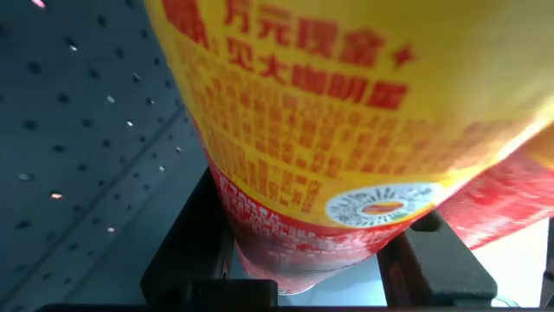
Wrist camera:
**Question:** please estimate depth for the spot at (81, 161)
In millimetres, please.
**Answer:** 183 millimetres

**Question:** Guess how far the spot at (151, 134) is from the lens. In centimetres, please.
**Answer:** 23.4 centimetres

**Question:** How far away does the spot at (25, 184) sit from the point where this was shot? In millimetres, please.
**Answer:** 155 millimetres

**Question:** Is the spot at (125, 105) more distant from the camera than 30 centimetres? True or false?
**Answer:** false

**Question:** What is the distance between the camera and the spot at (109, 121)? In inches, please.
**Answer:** 7.4 inches

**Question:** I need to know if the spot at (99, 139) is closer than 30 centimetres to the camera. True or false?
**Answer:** true

